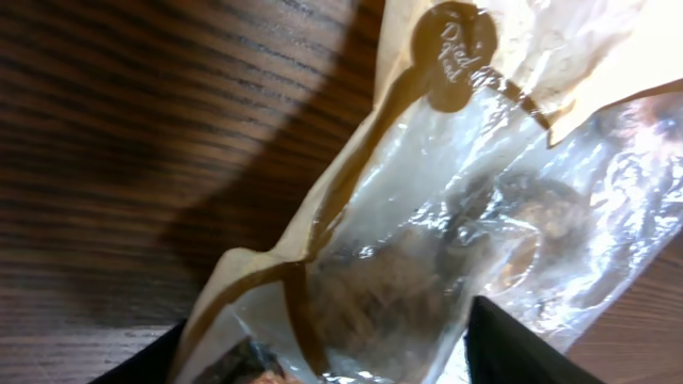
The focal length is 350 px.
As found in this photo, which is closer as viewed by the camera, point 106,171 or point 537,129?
point 106,171

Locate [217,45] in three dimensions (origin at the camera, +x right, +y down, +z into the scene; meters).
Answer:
(-0.025, -0.029, 0.069)

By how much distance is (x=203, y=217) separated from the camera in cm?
8.2

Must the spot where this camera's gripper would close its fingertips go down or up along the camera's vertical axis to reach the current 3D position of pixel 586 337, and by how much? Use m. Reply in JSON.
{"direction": "down", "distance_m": 0.045}

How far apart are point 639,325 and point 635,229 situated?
0.324 ft

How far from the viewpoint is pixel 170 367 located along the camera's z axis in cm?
6.3

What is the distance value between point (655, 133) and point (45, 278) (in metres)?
0.19

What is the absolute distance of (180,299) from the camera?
89 millimetres

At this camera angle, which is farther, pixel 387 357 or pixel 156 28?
pixel 387 357

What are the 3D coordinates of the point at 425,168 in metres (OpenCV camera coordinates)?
(0.021, -0.006, 0.087)

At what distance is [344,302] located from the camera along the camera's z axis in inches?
3.31

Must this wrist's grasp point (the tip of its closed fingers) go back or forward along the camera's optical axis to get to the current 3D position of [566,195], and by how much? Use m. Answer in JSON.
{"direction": "forward", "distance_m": 0.024}

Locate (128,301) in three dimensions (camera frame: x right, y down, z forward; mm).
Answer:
(-52, 26, 84)

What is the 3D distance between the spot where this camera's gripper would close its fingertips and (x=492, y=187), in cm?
5.8

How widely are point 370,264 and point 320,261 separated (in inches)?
0.54

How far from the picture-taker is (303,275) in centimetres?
8.1

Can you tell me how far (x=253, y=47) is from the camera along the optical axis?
71 mm

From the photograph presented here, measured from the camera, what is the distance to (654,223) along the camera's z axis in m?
0.16

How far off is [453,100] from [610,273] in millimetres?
141

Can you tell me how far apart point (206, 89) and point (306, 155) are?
0.088 ft

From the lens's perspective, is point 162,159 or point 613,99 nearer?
point 162,159

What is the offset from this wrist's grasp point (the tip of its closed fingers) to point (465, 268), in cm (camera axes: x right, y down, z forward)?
(3.8, -1.1, 0.7)

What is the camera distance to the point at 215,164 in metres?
0.08

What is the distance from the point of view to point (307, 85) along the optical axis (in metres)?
0.08

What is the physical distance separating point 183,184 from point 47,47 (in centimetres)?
3.3
